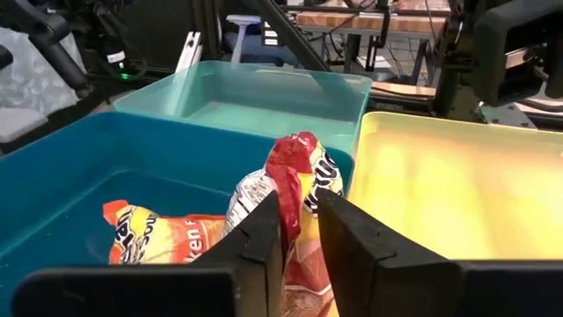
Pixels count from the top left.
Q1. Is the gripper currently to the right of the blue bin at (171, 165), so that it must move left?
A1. Yes.

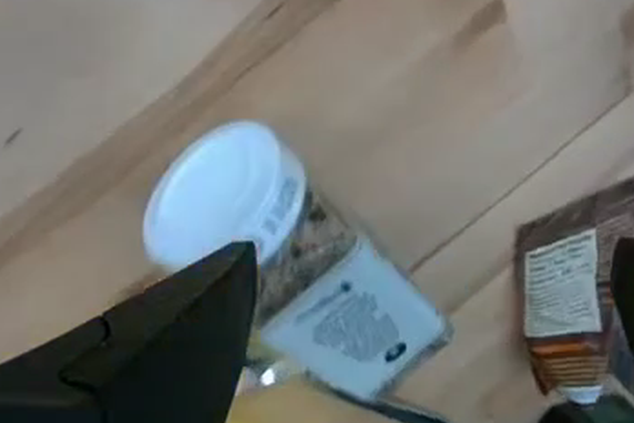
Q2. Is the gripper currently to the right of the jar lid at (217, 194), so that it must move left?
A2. Yes.

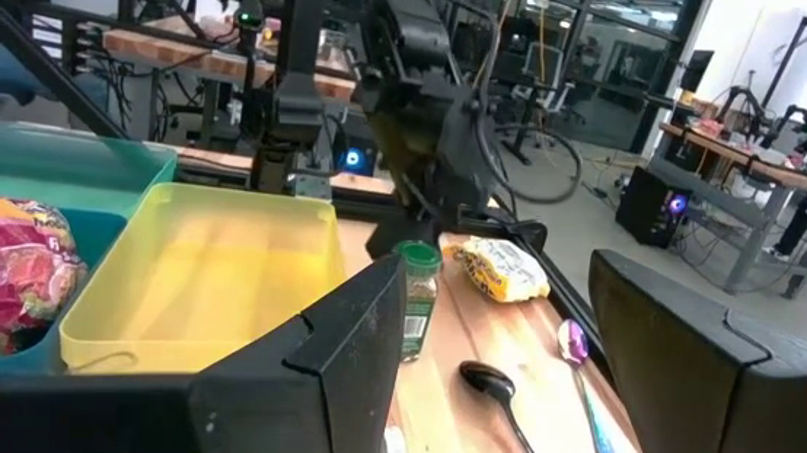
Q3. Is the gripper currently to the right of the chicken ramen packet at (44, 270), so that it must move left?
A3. Yes.

